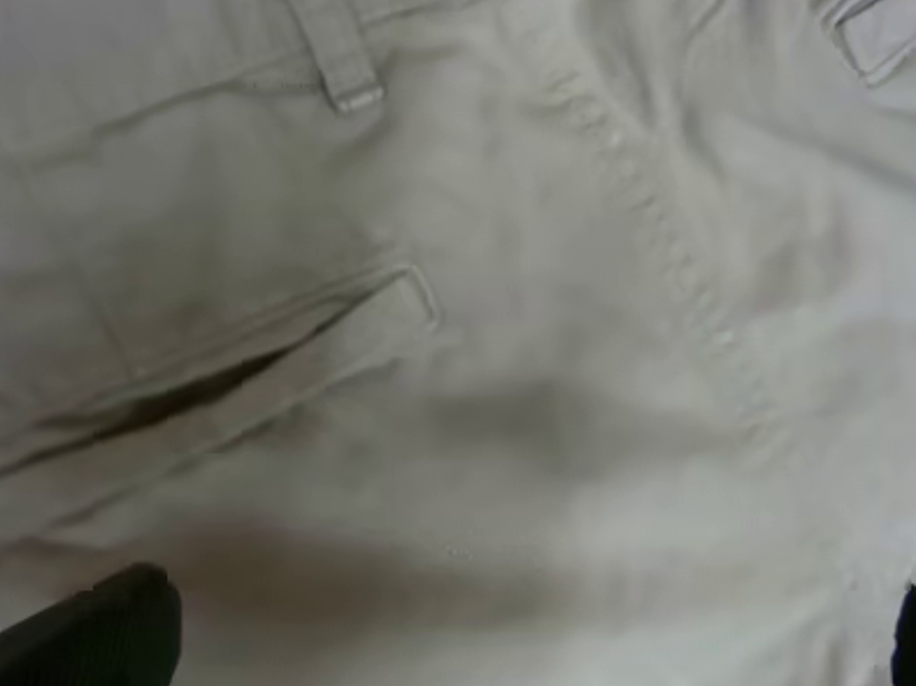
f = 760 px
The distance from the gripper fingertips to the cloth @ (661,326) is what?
141 mm
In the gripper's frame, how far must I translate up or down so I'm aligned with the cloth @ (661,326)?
23 mm down
